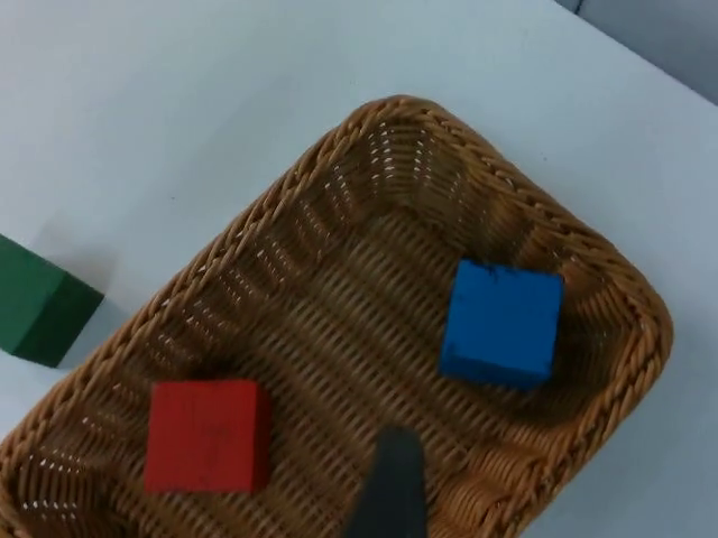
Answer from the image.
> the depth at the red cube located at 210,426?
approx. 316 millimeters
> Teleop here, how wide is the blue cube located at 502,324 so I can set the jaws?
approx. 50 millimeters
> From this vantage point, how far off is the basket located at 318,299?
approx. 384 millimeters
